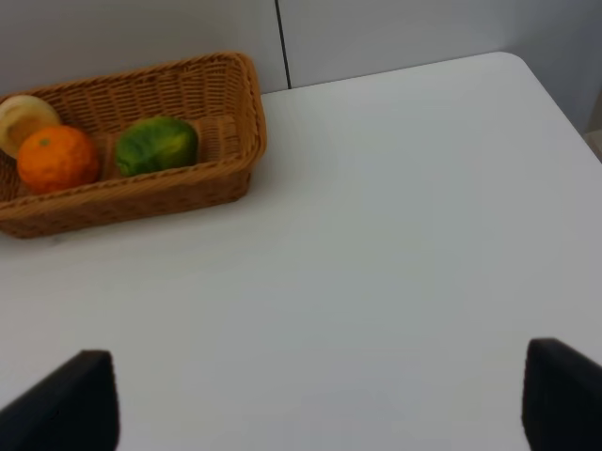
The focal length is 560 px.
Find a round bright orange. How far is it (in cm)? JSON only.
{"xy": [57, 159], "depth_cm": 53.5}
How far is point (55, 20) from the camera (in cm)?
59.0
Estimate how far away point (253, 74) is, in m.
0.596
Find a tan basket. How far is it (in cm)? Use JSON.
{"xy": [210, 91], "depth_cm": 63.7}
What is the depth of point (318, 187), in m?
0.560
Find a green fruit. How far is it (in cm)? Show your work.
Location: (155, 145)
Endpoints: (116, 151), (197, 137)
Apparent size = √((197 − 116)² + (151 − 137)²) = 82 px
Physical size ≈ 7.6 cm
Distance = focal length × physical size ÷ apparent size = 560 × 7.6 ÷ 82 = 51.9 cm
